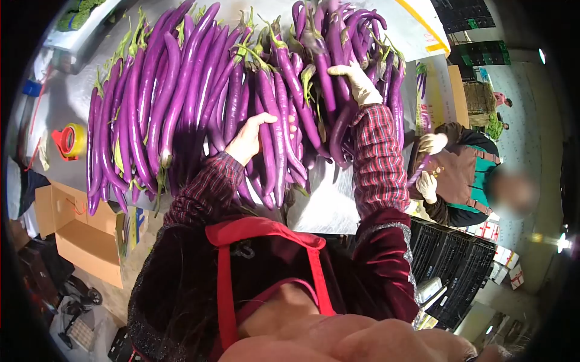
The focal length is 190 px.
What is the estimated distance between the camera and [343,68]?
0.346 m

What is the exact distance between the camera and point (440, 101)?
812 millimetres

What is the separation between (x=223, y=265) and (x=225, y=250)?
2.8 cm

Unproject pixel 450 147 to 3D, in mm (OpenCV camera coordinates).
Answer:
(738, -168, 618)

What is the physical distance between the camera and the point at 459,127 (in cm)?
61.3

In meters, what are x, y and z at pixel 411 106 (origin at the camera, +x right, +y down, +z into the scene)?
(0.660, -0.430, 0.806)

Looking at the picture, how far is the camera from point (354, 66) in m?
0.361

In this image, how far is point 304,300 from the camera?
7.40 inches

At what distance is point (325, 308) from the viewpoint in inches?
7.01

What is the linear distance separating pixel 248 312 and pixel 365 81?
0.466 meters

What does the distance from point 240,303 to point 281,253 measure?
0.110 meters

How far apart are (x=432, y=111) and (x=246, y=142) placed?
47.36 inches

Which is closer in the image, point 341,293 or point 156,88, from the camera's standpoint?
point 341,293

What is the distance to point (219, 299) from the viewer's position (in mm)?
161

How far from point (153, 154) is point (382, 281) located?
477 mm

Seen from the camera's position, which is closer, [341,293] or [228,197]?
[341,293]

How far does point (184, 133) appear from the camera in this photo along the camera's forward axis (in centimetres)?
36.1

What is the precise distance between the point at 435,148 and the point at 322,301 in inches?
28.47

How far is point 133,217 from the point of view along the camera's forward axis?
29.14 inches

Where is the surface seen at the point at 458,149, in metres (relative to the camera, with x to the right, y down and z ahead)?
(0.770, -0.157, 0.587)
